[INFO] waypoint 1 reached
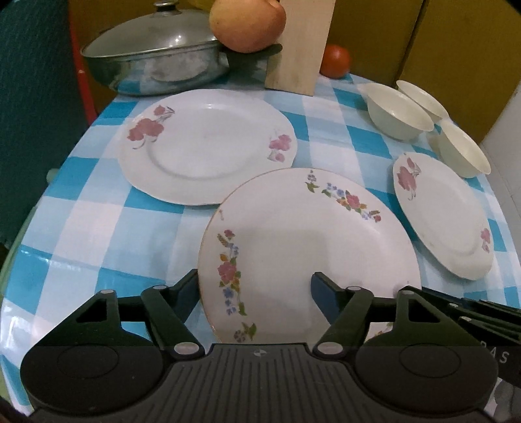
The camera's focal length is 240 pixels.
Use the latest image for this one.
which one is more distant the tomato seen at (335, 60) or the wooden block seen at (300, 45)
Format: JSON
{"answer": "tomato"}

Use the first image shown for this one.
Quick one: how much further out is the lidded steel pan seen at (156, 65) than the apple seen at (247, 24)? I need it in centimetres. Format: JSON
{"answer_cm": 4.0}

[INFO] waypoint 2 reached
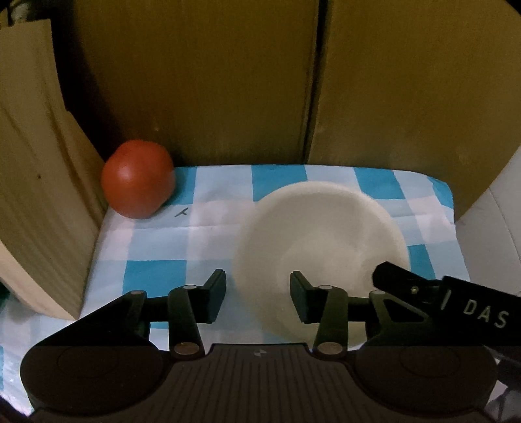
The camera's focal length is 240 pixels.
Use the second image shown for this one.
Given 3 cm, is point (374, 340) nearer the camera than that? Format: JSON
{"answer": false}

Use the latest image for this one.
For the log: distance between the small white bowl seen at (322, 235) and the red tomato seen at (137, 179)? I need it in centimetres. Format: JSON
{"answer_cm": 15.0}

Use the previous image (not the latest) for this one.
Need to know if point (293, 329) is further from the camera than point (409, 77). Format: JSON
{"answer": false}

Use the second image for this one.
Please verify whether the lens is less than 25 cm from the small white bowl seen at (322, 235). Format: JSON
{"answer": true}

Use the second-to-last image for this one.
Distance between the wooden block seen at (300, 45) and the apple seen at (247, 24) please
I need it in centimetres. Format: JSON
{"answer_cm": 11.6}

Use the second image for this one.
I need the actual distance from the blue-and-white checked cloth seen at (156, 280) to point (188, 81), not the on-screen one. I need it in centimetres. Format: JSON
{"answer_cm": 16.2}

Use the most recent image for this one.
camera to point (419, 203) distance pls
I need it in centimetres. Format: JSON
{"answer_cm": 23.2}

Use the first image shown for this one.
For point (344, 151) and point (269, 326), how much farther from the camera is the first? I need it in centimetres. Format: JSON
{"answer_cm": 11.3}

